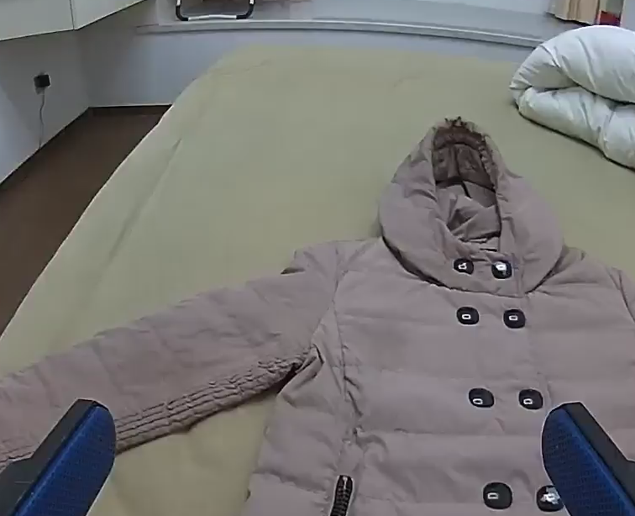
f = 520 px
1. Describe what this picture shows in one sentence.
A pinkish-grey hooded padded jacket lies spread out on a bed with a yellow-green cover, with a bundled white quilt at the right and two blue gripper fingers at the bottom of the view.
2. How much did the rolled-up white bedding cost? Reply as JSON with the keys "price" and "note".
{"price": null, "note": "The price can't be told from the photo."}
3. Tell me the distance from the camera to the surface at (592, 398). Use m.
about 0.505 m
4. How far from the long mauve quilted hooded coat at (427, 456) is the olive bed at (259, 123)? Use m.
about 0.860 m
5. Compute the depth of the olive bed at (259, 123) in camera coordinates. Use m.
about 1.129 m
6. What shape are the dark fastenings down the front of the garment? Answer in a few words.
Rounded, roughly oval
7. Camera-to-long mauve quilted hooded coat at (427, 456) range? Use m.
about 0.456 m
